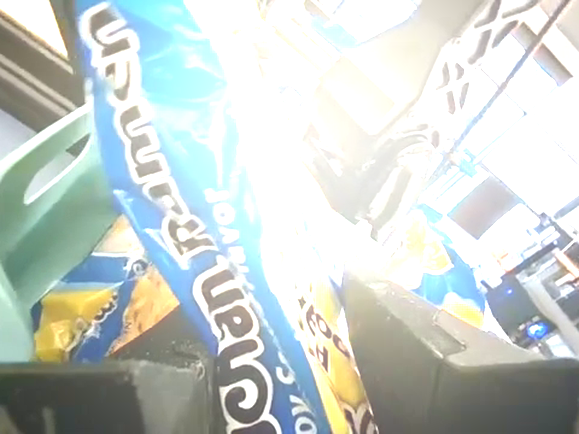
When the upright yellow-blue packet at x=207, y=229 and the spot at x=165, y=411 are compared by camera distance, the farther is the upright yellow-blue packet at x=207, y=229.
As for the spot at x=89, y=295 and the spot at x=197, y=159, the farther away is the spot at x=89, y=295.
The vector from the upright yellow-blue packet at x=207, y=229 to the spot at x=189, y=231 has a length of 3 mm.
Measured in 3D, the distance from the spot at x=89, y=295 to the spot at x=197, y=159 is 107 mm.
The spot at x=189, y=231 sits 65 mm from the camera.
